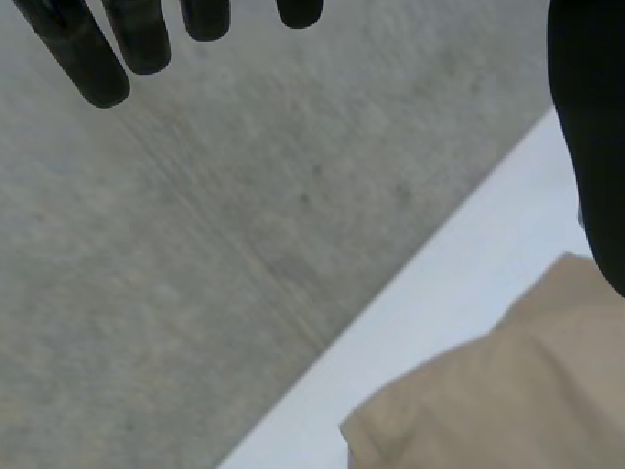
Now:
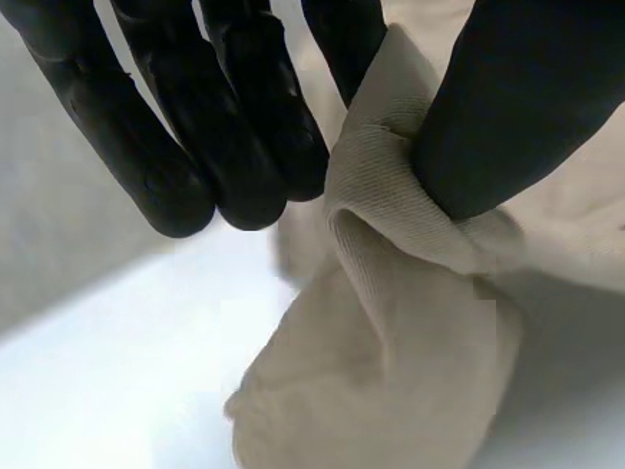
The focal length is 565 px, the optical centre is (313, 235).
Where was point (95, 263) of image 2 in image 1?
[196, 434]
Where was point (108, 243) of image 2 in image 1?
[203, 409]
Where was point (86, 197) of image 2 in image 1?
[171, 369]
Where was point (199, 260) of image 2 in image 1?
[301, 399]
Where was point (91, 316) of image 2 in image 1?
out of view
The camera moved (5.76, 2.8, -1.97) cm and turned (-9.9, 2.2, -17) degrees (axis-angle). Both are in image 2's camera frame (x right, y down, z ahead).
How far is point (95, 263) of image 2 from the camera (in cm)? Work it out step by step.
Match in image 1: (196, 434)
Lens distortion: small
With the camera's turn undone = (196, 434) rotated by (9.9, -2.2, 17) degrees = (141, 288)
Shift in x = 141 - 95 = 46 px
Pixels from centre = 141 - 313 = -172 px
Depth = (focal length * move right - pixels from centre * move ahead) / shift = (565 * 5.76 - (-172) * (-1.97)) / 46 = (3254.4 - 338.84) / 46 = 2915.56 / 46 = 63.4 cm
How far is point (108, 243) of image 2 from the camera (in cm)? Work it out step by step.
Match in image 1: (203, 409)
Lens distortion: small
With the camera's turn undone = (203, 409) rotated by (9.9, -2.2, 17) degrees = (153, 268)
Shift in x = 153 - 108 = 45 px
Pixels from centre = 153 - 313 = -160 px
Depth = (focal length * move right - pixels from centre * move ahead) / shift = (565 * 5.76 - (-160) * (-1.97)) / 45 = (3254.4 - 315.2) / 45 = 2939.2 / 45 = 65.3 cm
